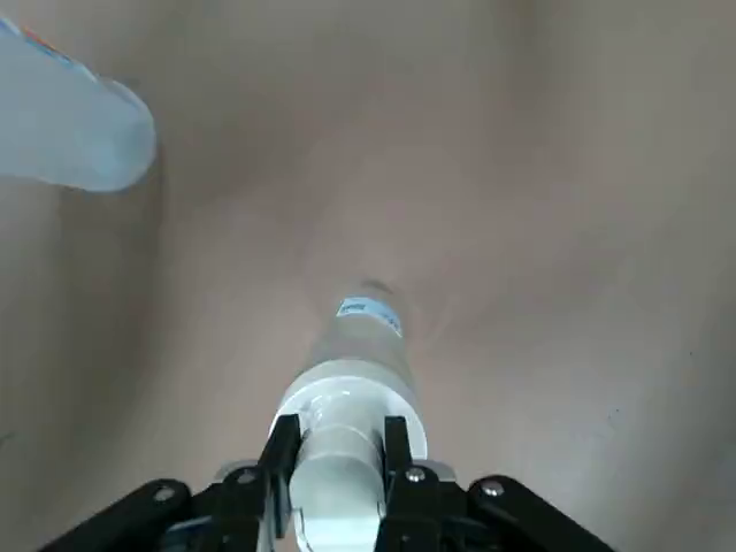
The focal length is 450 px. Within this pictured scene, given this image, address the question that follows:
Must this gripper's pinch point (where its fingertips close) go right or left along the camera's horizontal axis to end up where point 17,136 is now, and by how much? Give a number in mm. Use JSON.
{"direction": "left", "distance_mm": 181}

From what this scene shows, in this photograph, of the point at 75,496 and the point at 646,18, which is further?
the point at 75,496

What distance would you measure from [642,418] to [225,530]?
0.427 meters

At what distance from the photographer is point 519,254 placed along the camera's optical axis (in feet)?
1.251

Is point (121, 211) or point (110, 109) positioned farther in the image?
point (121, 211)

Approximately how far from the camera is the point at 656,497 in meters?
0.409

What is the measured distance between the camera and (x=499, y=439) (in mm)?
400

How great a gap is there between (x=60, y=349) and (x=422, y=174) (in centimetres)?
34.7

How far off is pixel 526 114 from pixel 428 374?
23.5cm

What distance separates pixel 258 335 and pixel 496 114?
0.274 metres

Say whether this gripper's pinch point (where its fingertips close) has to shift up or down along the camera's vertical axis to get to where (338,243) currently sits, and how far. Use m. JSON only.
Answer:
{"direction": "up", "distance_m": 0.084}

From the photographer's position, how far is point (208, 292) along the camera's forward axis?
38.1 cm

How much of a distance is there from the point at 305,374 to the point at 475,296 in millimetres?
244

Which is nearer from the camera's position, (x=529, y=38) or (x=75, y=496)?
(x=529, y=38)

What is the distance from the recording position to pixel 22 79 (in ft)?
0.750

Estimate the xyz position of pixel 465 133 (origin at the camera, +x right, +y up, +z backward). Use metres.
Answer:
(0.079, 0.120, -0.369)

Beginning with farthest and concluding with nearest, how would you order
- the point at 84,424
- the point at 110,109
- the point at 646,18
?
the point at 84,424 > the point at 646,18 > the point at 110,109

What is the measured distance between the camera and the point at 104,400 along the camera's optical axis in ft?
1.281

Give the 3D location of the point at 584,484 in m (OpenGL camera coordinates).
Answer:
(0.198, -0.190, -0.407)

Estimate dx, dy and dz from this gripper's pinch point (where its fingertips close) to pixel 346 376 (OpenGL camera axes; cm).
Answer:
(0.0, 1.8, -0.9)

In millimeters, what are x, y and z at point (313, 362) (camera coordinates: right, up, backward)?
(-23, -35, -185)

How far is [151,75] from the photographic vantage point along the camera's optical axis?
0.360 meters

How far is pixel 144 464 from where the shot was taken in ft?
1.305

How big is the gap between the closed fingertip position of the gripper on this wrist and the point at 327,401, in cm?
1.3

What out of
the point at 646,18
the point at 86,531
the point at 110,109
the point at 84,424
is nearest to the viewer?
the point at 86,531

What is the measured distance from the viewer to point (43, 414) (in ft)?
1.283

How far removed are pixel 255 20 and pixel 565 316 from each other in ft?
1.177
